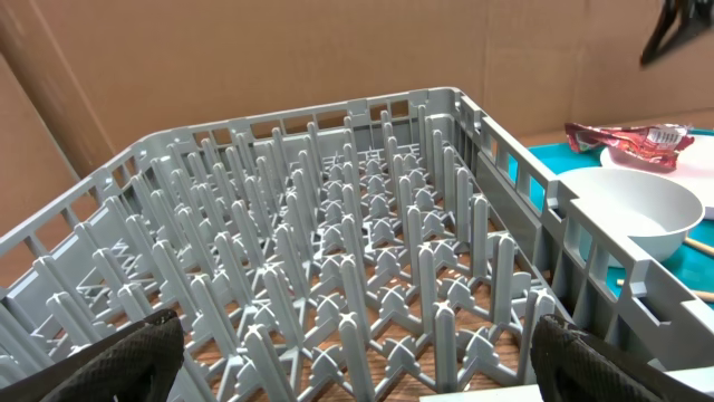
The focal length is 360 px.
- Can you tell me the distance from the gripper's fingers to the bowl at x=645, y=207? No need to be exact. Say it as you would aloud.
- Thirty-nine centimetres.
